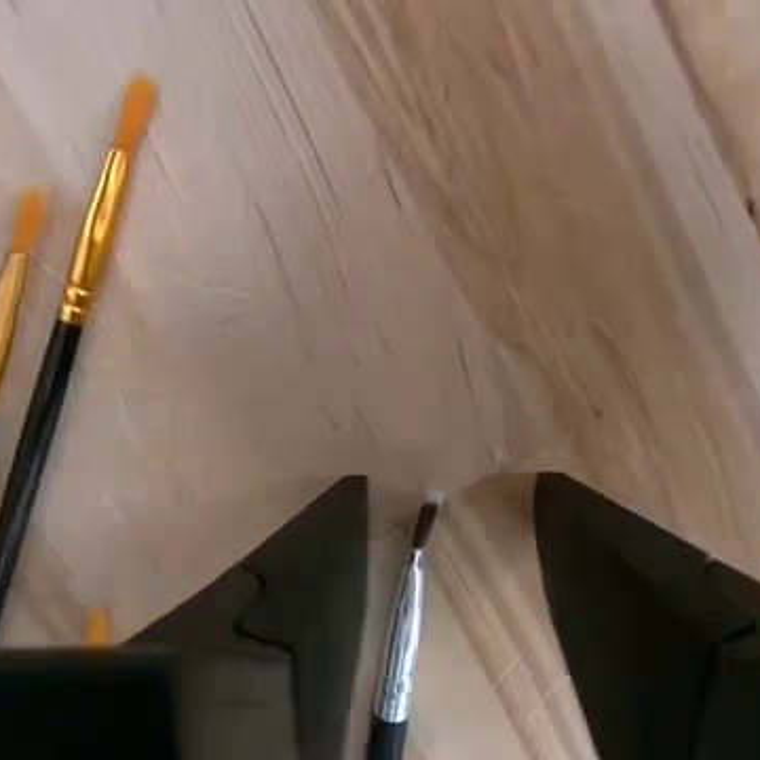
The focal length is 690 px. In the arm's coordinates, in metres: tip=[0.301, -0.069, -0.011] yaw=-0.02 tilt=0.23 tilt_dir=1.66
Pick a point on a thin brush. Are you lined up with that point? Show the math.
Thin brush: pixel (404, 636)
Where the gripper would land: (461, 485)
Offset right in the picture ≈ -0.009 m
Offset up in the picture ≈ -0.026 m
Picture right, in the arm's axes = (cos(yaw), sin(yaw)) = (cos(-0.02), sin(-0.02)) = (1.000, -0.020)
Picture up, in the arm's axes = (-sin(yaw), cos(yaw)) = (0.020, 1.000)
Move = offset right × picture right + offset up × picture up = -0.009 × (1.000, -0.020) + (-0.026) × (0.020, 1.000) = (-0.010, -0.026) m
Goal = tip + move = (0.301, -0.069) + (-0.010, -0.026) = (0.291, -0.095) m
Distance to move = √((-0.010)² + (-0.026)²) = 0.028 m
Lined up (within 0.02 m)? 0.028 ≥ 0.02, so no
